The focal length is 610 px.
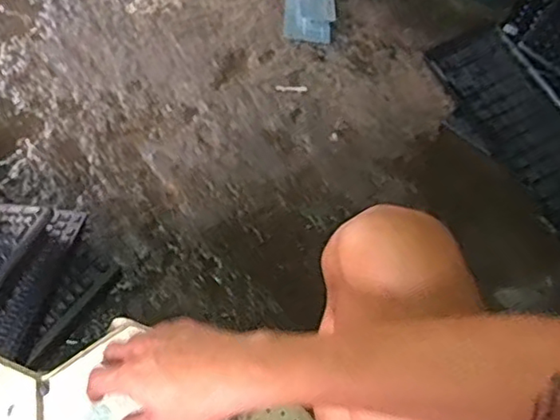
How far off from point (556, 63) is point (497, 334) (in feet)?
3.259

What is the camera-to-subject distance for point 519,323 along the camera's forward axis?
0.426 m

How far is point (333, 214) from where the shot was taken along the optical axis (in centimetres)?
106.2

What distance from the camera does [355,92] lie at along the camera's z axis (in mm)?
1223

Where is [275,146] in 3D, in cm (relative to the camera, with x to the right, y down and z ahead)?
(-1.4, -11.3, 112.5)

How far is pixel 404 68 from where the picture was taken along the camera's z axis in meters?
1.270

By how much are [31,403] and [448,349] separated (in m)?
0.406

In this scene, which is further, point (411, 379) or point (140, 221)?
point (140, 221)

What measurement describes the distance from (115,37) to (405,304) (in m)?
0.933

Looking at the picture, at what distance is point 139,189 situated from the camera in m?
1.019

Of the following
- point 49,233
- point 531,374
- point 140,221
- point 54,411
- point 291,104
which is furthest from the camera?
point 291,104

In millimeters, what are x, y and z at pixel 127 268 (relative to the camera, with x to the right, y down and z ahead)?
(-243, 93, 933)

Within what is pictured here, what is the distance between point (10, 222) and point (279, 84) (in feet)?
1.911

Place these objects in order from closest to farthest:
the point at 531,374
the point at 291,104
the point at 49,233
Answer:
the point at 531,374
the point at 49,233
the point at 291,104

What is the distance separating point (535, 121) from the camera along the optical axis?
123.1 cm

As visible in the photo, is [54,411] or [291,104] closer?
[54,411]

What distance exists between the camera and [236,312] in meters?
0.934

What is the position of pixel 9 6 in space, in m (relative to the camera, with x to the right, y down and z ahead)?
(-0.556, -0.420, 1.201)

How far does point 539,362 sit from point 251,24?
1016mm

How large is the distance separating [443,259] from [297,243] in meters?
0.538

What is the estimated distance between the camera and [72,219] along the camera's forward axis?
0.922 meters

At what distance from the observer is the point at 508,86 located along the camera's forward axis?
1.254 meters

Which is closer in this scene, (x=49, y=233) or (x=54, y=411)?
(x=54, y=411)
